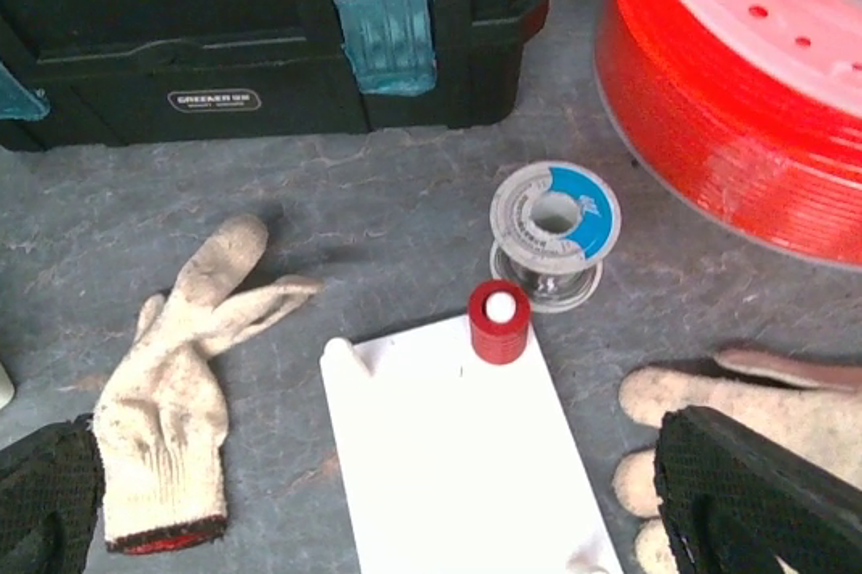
camera-to-knit glove at column 160, row 413 distance (inches) = 14
camera range to the solder spool at column 555, row 218 (inches) = 13
